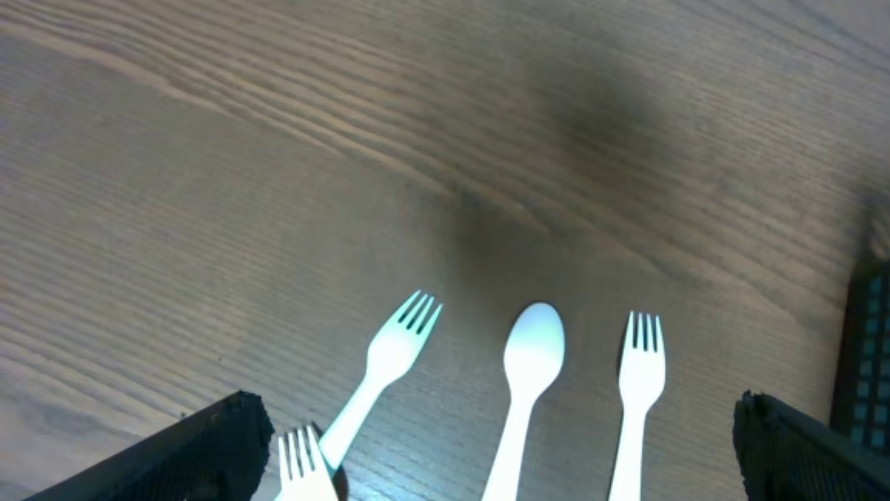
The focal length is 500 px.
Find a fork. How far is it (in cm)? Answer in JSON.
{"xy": [305, 487], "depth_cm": 26.2}
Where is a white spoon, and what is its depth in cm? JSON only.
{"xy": [535, 342], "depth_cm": 28.5}
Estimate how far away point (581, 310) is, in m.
0.300
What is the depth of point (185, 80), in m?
0.323
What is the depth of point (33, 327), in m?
0.281
